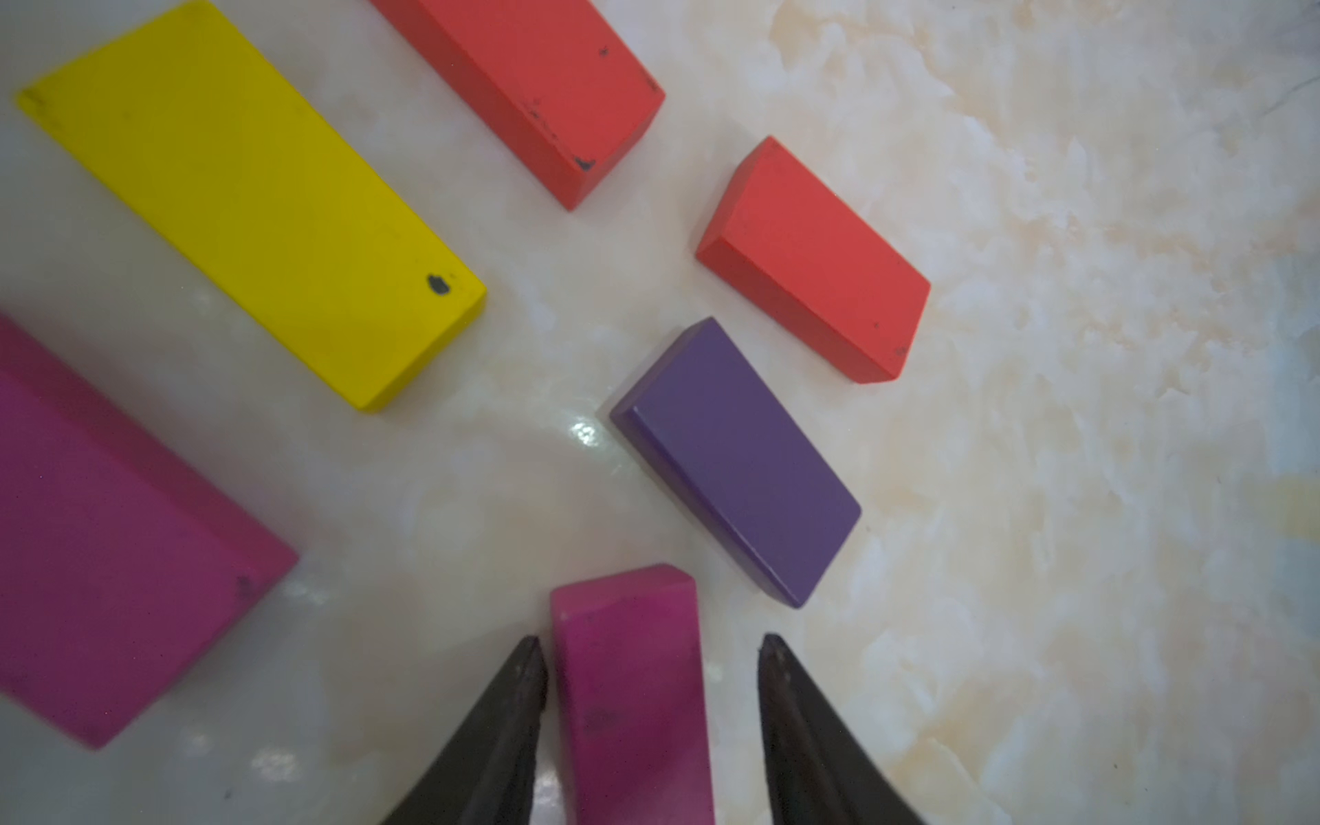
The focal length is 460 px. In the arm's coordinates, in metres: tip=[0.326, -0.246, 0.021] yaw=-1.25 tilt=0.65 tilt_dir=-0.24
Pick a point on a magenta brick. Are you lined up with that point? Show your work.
Magenta brick: pixel (634, 685)
Going straight down, the gripper lands at: (654, 663)
Offset right in the image ≈ -0.008 m
Offset up in the image ≈ 0.002 m
Image right, in the arm's axes = (cos(yaw), sin(yaw)) = (cos(-1.25), sin(-1.25)) = (0.315, -0.949)
Image up, in the arm's axes = (-sin(yaw), cos(yaw)) = (0.949, 0.315)
Move = offset right * image right + offset up * image up = -0.008 * (0.315, -0.949) + 0.002 * (0.949, 0.315) = (-0.001, 0.008) m
Target = tip + move = (0.326, -0.246) + (-0.001, 0.008) = (0.325, -0.238) m
Length of the move = sqrt((-0.001)^2 + 0.008^2) = 0.008 m
Lined up (within 0.02 m)? 0.008 < 0.02, so yes
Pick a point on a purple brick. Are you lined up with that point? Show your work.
Purple brick: pixel (740, 465)
Going straight down, the gripper lands at: (654, 663)
Offset right in the image ≈ 0.019 m
Offset up in the image ≈ 0.038 m
Image right, in the arm's axes = (cos(yaw), sin(yaw)) = (cos(-1.25), sin(-1.25)) = (0.315, -0.949)
Image up, in the arm's axes = (-sin(yaw), cos(yaw)) = (0.949, 0.315)
Move = offset right * image right + offset up * image up = 0.019 * (0.315, -0.949) + 0.038 * (0.949, 0.315) = (0.042, -0.006) m
Target = tip + move = (0.326, -0.246) + (0.042, -0.006) = (0.368, -0.252) m
Length of the move = sqrt(0.042^2 + (-0.006)^2) = 0.042 m
Lined up (within 0.02 m)? 0.042 >= 0.02, so no
